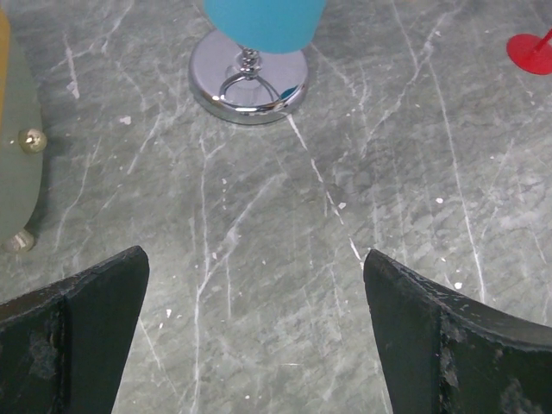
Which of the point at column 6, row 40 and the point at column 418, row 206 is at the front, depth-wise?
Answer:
the point at column 6, row 40
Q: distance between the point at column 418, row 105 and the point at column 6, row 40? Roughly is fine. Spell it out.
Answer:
seventeen inches
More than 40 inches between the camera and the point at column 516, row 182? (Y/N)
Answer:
N
